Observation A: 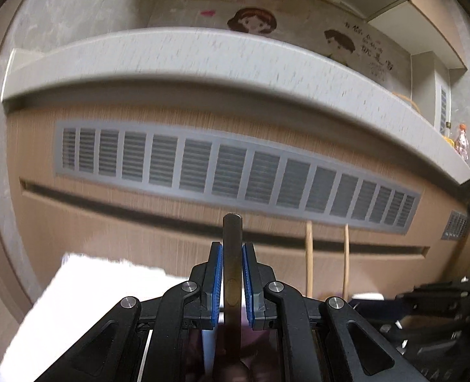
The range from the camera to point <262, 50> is 151 mm.
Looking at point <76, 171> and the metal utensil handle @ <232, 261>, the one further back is point <76, 171>.
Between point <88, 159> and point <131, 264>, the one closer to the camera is point <88, 159>.
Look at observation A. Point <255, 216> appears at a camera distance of 227 mm.
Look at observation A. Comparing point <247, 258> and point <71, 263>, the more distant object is point <71, 263>.
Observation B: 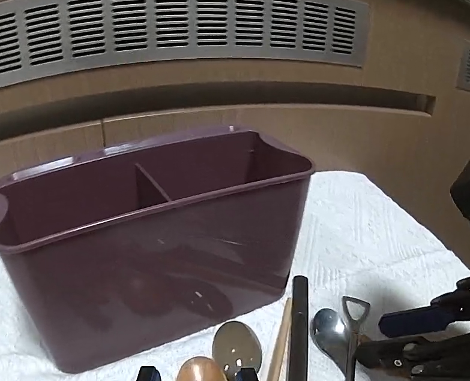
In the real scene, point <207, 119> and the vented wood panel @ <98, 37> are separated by 135 mm, point to point.
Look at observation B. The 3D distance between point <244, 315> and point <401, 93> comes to 366 mm.
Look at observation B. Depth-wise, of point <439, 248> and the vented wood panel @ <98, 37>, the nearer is the vented wood panel @ <98, 37>.
